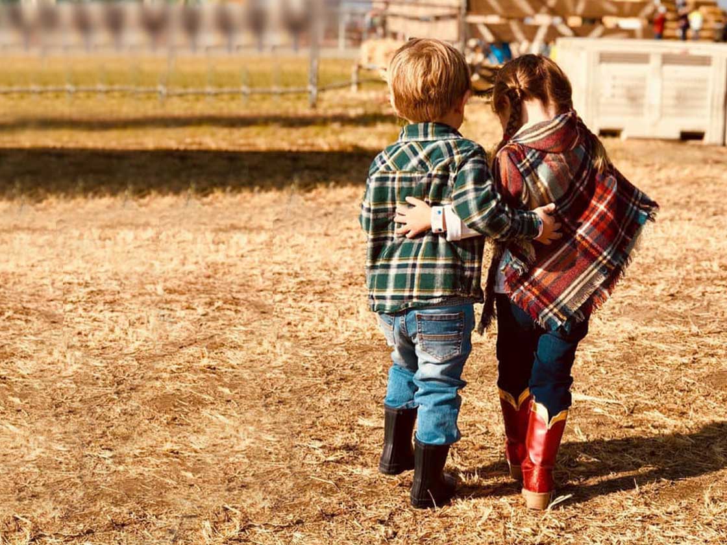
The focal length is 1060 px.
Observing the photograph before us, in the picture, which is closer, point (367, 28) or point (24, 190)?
point (24, 190)

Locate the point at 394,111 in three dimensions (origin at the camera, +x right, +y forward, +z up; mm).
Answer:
(97, 3272, 498)

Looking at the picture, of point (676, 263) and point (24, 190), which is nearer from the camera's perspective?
point (676, 263)

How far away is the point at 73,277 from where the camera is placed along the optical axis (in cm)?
692

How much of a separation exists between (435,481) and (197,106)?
15.0 m

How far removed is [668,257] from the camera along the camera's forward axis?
734 centimetres

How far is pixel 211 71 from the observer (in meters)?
20.2

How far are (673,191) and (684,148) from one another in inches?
106

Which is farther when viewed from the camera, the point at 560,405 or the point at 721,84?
the point at 721,84

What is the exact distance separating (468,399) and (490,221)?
5.82ft

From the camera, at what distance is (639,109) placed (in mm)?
12861

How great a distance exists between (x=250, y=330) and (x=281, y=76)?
15388 mm

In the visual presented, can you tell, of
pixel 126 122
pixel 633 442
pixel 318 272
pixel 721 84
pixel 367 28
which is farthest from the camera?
pixel 367 28

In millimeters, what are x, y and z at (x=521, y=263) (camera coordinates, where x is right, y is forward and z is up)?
(480, 3231, 29)

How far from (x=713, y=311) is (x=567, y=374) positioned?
2.99 metres

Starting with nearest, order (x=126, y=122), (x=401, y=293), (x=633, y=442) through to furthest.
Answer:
(x=401, y=293) → (x=633, y=442) → (x=126, y=122)

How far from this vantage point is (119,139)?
46.1ft

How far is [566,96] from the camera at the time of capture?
126 inches

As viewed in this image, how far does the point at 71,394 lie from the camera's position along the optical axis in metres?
4.78

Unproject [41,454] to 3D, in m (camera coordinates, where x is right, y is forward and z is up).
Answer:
(-1.25, 4.09, -0.71)

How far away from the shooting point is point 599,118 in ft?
42.3

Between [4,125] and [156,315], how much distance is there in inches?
336

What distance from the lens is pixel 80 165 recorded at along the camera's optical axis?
1157 cm
